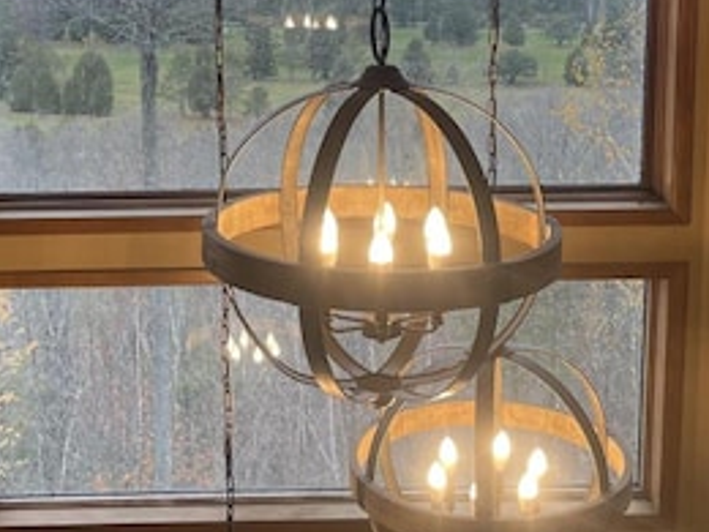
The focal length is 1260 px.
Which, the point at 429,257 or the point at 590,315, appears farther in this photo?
the point at 590,315

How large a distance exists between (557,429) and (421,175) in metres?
1.53

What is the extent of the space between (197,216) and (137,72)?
572mm

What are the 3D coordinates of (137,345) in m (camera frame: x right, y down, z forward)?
(-0.81, 0.29, 4.73)

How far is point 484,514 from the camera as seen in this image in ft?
9.47

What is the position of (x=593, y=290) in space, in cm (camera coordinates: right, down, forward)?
(88, 8, 475)

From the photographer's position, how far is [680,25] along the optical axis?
14.5 feet

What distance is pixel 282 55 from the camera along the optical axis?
4530 mm

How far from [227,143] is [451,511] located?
1.98m

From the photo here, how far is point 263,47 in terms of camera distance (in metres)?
4.52

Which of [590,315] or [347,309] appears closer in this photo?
[347,309]

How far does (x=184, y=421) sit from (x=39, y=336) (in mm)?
635

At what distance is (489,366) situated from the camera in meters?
2.69

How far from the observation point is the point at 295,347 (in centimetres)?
483

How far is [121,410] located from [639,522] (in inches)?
78.4

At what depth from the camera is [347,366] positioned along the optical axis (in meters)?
2.48

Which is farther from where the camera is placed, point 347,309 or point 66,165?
point 66,165

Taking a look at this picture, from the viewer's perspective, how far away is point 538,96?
463 cm

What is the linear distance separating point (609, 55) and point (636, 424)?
140 centimetres

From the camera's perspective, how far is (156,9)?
445 centimetres

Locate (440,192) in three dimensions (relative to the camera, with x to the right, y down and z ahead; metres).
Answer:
(0.17, -0.15, 2.49)
